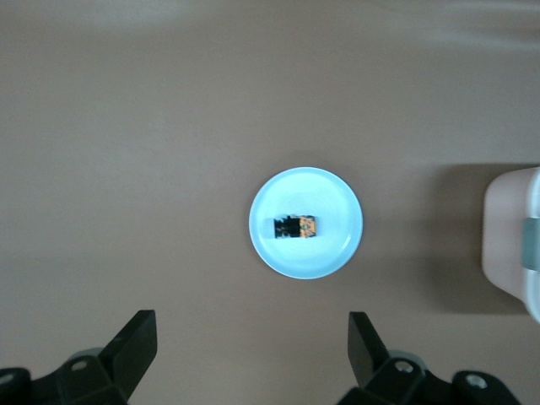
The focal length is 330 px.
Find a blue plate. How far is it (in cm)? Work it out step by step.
Pixel: (314, 191)
Edges: (249, 223), (362, 223)
Span in pixels = 362 - 249 = 113 px
Real span ~ 18.8 cm
Depth = focal length * real span / span in pixels = 330 * 18.8 / 113 = 54.9 cm
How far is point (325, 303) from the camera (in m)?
0.567
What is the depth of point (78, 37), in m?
0.550
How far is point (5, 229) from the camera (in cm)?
57.3
